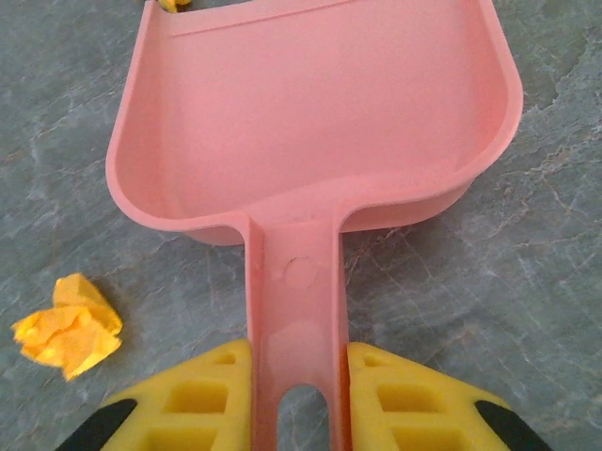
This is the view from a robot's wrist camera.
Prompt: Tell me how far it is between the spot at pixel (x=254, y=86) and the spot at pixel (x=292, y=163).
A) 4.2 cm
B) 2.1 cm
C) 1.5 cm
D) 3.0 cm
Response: A)

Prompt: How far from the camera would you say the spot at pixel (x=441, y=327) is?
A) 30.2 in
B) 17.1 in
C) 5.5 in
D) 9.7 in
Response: C)

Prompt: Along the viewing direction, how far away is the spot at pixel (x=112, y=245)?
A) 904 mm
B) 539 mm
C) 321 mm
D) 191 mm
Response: D)

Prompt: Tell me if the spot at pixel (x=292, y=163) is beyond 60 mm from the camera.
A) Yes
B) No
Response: A)

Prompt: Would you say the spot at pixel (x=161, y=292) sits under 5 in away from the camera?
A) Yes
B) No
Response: B)

